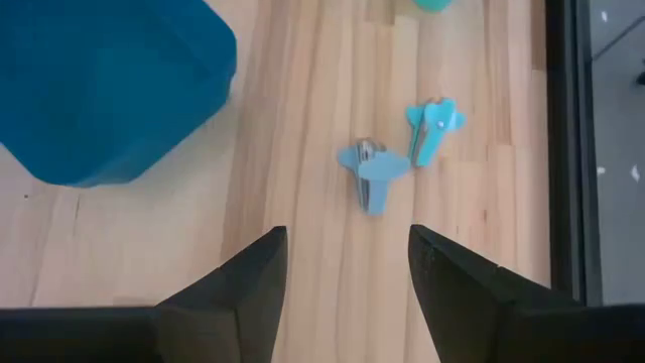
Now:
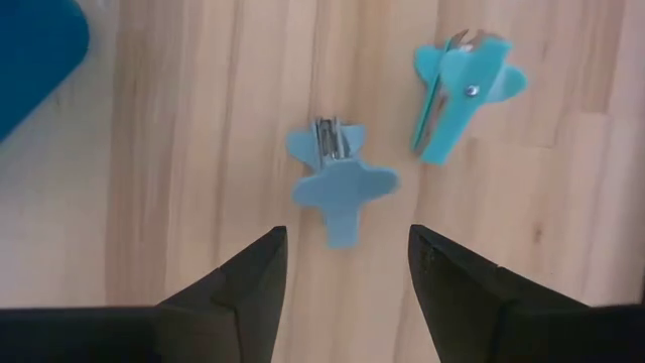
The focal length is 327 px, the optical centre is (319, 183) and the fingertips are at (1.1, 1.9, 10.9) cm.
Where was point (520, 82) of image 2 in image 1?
[463, 121]
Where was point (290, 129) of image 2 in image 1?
[340, 149]
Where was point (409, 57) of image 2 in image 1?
[403, 113]
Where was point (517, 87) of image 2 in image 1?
[462, 123]
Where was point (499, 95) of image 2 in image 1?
[454, 127]
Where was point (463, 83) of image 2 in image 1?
[435, 119]
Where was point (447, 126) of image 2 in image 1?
[429, 144]
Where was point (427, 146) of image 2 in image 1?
[418, 157]
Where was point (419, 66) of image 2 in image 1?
[409, 116]
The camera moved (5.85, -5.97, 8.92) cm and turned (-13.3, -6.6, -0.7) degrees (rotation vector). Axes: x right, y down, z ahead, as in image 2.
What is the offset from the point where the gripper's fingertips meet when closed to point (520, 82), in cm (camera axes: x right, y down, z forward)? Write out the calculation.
Match in image 1: (463, 121)
Lens distortion: small
Corrected for the turn = (463, 121) rotated by (13.3, 6.6, 0.7) degrees = (526, 32)
Shift in y = 32 - 82 = -50 px
Pixels from centre = 32 - 183 = -151 px
Depth = (focal length * move down - pixels from centre * move ahead) / shift = (327 * (-5.97) - (-151) * 8.92) / (-50) = (-1952.19 - (-1346.92)) / (-50) = -605.27 / (-50) = 12.1 cm
Right of the camera: about 7.6 cm
Down from the camera: about -3.8 cm
From the fingertips = (right, down, depth) - fingertips = (7.6, -3.8, 12.1) - (1.1, 1.9, 10.9) = (6.5, -5.7, 1.2) cm
Would closing now pinch that exact spot? no
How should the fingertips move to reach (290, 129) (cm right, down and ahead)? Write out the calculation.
Match in image 1: (340, 149)
Lens distortion: small
Corrected for the turn = (340, 149) rotated by (13.3, 6.6, 0.7) degrees = (382, 68)
Shift in x = 382 - 290 = 92 px
Pixels from centre = 382 - 319 = 63 px
Depth = (focal length * move right - pixels from centre * move ahead) / shift = (327 * 5.85 - 63 * 8.92) / 92 = (1912.95 - 561.96) / 92 = 1350.99 / 92 = 14.7 cm
Right of the camera = (x - centre x) * depth / focal length = (290 - 319) * 14.7 / 327 = -1.3 cm
Down from the camera = (y - centre y) * depth / focal length = (129 - 183) * 14.7 / 327 = -2.4 cm
From the fingertips = (right, down, depth) - fingertips = (-1.3, -2.4, 14.7) - (1.1, 1.9, 10.9) = (-2.4, -4.3, 3.8) cm
Would closing now pinch that exact spot? no
